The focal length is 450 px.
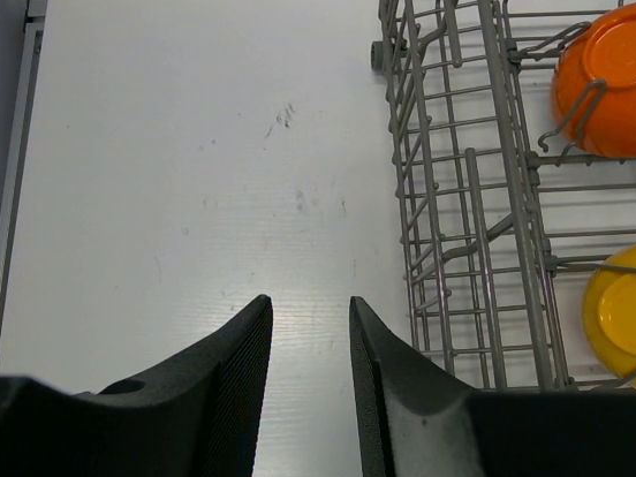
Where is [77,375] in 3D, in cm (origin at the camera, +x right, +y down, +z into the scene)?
(-20.3, 11.5, 37.8)

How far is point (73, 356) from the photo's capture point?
0.38m

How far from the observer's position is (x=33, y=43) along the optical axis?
48.5 centimetres

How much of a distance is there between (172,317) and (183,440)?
34.4 centimetres

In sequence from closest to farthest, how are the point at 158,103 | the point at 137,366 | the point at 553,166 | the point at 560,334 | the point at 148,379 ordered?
1. the point at 148,379
2. the point at 560,334
3. the point at 137,366
4. the point at 553,166
5. the point at 158,103

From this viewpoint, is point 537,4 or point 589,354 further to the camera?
point 537,4

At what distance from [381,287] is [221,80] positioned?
0.841 feet

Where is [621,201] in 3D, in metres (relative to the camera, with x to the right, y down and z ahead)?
(0.275, -0.034, 0.400)

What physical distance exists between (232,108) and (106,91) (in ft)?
0.42

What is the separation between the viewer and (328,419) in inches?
14.23

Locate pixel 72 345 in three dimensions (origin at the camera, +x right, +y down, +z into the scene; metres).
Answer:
(-0.211, 0.092, 0.385)

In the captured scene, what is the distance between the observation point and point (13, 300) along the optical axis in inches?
15.66

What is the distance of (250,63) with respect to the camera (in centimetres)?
45.4

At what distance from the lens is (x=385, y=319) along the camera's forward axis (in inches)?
15.05

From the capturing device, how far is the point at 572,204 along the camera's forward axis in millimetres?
401

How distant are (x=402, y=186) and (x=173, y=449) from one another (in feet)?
1.09

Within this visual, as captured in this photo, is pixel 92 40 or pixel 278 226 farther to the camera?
pixel 92 40

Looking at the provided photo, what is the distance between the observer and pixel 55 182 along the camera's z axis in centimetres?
42.7

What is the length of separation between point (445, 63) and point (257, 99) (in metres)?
0.18

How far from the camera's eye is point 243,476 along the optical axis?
10.7cm

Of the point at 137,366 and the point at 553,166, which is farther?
the point at 553,166

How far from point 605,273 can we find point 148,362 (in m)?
0.36

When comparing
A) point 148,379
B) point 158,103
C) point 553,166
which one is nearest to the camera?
point 148,379
